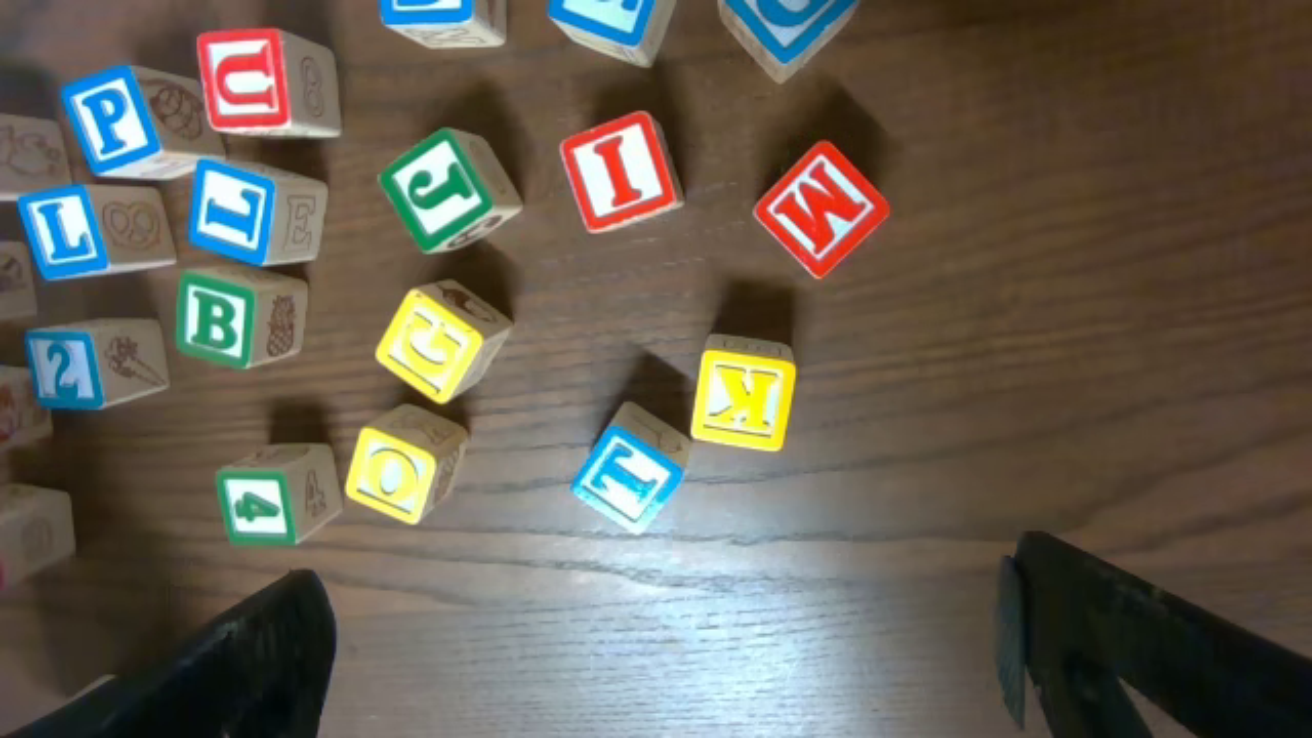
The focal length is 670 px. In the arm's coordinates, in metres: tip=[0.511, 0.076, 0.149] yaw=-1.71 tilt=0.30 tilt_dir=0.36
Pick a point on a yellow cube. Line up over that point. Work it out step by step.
Yellow cube: at (749, 370)
Where the gripper would land: (705, 410)
Offset right in the picture ≈ 0.013 m
Offset up in the picture ≈ 0.014 m
Picture right, in the arm's axes = (cos(yaw), sin(yaw)) = (cos(-1.71), sin(-1.71)) = (-0.139, -0.990)
Picture up, in the arm's axes = (-sin(yaw), cos(yaw)) = (0.990, -0.139)
Move = offset right × picture right + offset up × picture up = 0.013 × (-0.139, -0.990) + 0.014 × (0.990, -0.139) = (0.012, -0.015) m
Target = tip + move = (0.511, 0.076) + (0.012, -0.015) = (0.523, 0.061) m
Distance to move = √(0.012² + (-0.015)²) = 0.019 m
Lined up before moving (within 0.02 m)? 0.019 < 0.02, so yes
